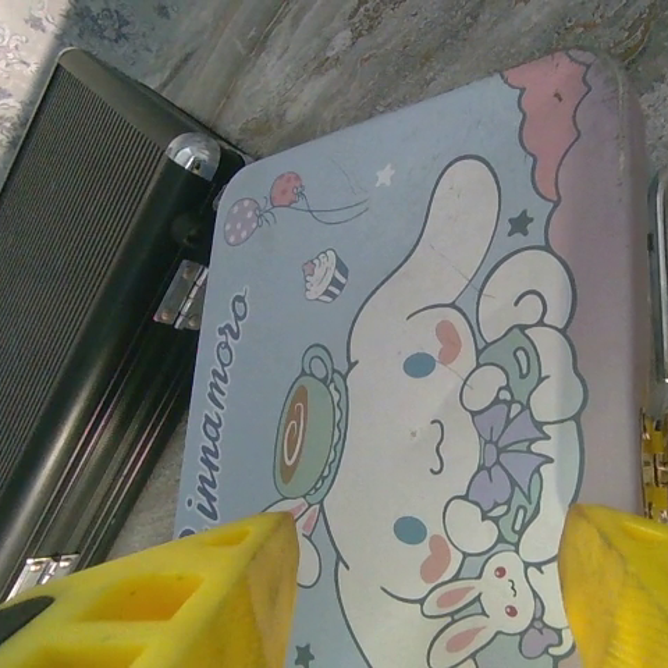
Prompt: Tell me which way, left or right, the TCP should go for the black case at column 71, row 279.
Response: left

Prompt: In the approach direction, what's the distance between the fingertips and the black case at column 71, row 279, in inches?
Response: 6.7 inches

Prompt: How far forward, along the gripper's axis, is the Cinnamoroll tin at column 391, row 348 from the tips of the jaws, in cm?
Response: 4.7 centimetres

